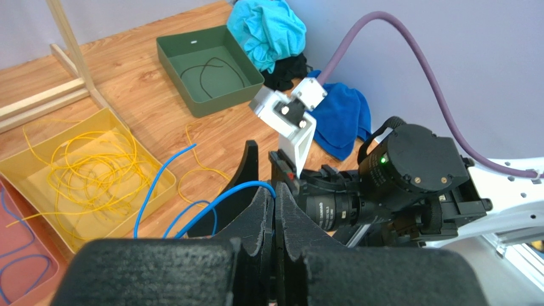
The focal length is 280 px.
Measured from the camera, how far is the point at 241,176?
287 mm

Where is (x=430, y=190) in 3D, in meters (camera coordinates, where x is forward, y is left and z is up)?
(0.194, -0.109, -0.025)

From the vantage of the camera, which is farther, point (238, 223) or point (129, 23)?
point (129, 23)

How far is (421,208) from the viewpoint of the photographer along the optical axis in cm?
25.6

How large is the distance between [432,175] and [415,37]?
20.48 inches

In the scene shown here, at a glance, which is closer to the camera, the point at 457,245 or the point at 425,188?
the point at 425,188

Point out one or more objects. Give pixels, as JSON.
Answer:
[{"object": "blue cable", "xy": [223, 196]}]

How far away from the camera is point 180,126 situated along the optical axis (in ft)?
1.98

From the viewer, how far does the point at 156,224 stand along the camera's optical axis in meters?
0.50

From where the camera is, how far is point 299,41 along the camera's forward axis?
70.7 centimetres

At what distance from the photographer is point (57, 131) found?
0.53 meters

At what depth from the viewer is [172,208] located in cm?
51.9

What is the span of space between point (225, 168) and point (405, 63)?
478 mm

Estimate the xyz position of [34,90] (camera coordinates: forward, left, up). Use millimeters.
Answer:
(550, 487, 131)

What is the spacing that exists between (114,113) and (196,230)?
0.41m

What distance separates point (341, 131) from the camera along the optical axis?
683 millimetres

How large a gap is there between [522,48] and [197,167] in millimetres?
645

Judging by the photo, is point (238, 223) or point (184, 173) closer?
point (238, 223)
